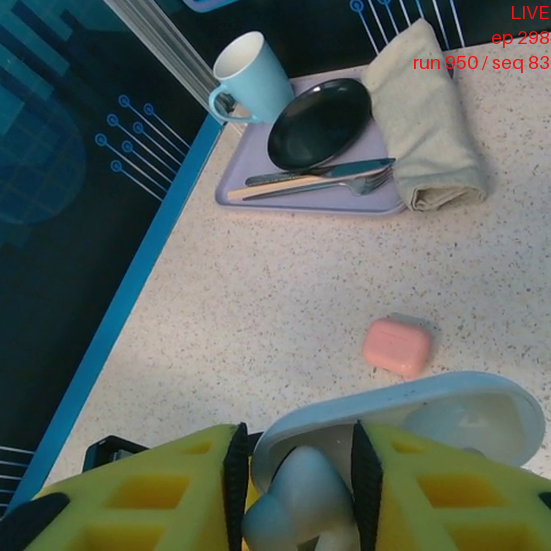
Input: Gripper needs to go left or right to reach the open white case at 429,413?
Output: Right!
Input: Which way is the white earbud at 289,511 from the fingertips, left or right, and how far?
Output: My estimate is 2 mm left.
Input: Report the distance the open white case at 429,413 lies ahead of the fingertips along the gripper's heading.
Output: Estimated 16 mm.
